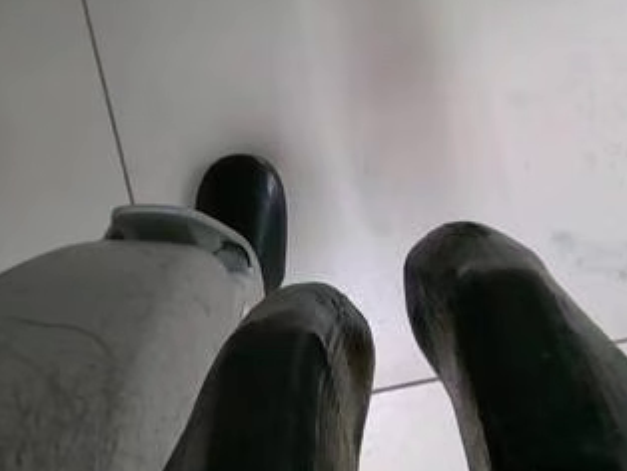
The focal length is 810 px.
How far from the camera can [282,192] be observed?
0.607 metres

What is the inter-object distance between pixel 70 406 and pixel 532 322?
0.279 ft

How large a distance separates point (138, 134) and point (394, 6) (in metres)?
0.213

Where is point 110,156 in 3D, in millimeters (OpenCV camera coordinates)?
(-152, -59, 604)

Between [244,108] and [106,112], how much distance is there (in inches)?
4.04

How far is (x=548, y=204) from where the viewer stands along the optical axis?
0.626 m

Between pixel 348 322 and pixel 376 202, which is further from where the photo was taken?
pixel 376 202

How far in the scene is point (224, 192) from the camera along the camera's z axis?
0.584 meters

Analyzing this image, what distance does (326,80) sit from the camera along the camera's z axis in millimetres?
607

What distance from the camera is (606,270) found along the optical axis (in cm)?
63.5

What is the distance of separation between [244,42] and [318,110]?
0.244 ft

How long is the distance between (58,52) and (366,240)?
0.269 m

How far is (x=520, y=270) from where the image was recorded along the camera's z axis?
8.2 cm

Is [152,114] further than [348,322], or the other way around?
[152,114]

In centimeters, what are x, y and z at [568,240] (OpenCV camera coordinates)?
(19.9, 0.4, 63.0)

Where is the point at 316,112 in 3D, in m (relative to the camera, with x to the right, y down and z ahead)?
(0.002, -0.093, 0.609)

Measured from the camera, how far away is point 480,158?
61.8cm

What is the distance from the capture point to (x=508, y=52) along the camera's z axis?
61.1cm

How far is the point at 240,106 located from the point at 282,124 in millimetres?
34

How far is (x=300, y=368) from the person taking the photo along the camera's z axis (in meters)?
0.072
